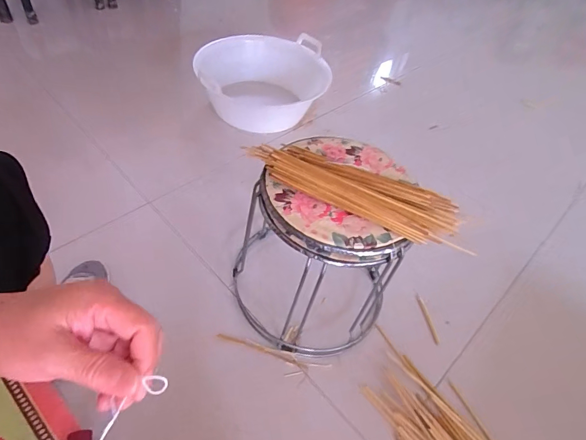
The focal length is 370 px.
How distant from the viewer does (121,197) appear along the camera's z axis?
2278mm

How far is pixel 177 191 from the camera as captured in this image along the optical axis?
3.606ft

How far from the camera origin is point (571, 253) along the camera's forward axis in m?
1.14

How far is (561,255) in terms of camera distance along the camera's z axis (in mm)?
1131

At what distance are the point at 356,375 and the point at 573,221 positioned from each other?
89.7 cm

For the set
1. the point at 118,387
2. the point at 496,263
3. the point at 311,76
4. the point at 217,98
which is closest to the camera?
the point at 118,387

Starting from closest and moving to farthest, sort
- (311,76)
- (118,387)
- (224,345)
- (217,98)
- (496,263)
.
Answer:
(118,387) < (224,345) < (496,263) < (217,98) < (311,76)

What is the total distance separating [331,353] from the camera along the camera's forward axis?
0.80 m

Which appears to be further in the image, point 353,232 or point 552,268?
point 552,268

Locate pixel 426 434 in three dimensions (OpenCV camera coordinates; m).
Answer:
(0.248, 0.405, 0.731)

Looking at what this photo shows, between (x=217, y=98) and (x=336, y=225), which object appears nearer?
(x=336, y=225)

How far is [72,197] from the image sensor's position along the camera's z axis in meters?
2.13

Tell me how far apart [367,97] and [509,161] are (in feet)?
1.82

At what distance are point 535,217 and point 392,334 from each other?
67.5 centimetres

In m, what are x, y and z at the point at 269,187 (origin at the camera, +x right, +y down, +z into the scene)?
(-0.043, -0.056, 0.634)

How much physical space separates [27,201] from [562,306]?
120.8 cm

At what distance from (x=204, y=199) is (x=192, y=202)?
4.2cm

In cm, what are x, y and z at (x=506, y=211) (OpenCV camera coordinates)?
(64.0, -2.8, 119.6)

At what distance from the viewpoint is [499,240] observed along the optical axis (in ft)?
3.68

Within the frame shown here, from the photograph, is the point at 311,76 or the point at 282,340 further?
the point at 311,76

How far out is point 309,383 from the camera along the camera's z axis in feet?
2.51

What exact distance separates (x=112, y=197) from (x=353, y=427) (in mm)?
2070

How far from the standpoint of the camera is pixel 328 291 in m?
0.90
